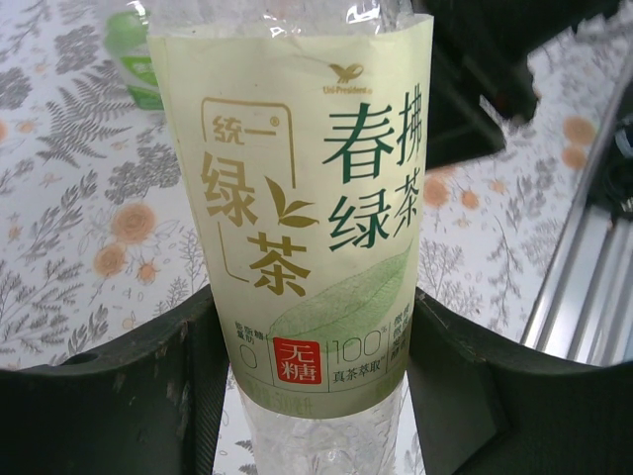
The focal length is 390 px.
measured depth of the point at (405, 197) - 82 mm.
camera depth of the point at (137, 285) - 360 mm.
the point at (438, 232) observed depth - 397 mm.
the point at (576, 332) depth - 370 mm.
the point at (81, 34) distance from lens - 457 mm.
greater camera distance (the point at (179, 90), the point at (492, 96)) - The point at (492, 96).
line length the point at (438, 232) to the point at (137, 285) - 299 mm.
